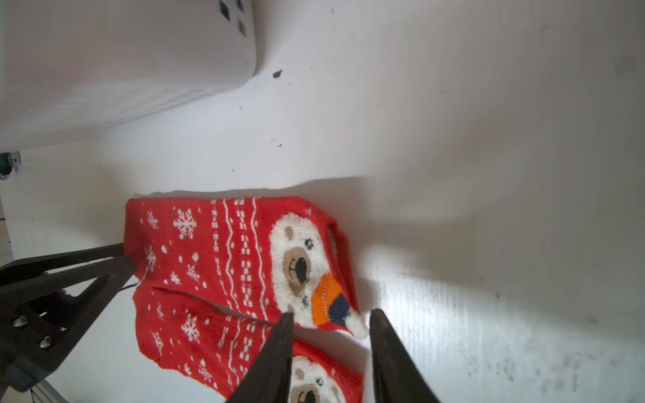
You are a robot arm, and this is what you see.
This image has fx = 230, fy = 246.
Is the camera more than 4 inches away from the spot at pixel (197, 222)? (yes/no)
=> yes
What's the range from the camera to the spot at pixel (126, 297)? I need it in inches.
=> about 9.6 inches
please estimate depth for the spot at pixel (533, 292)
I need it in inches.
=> about 3.7 inches
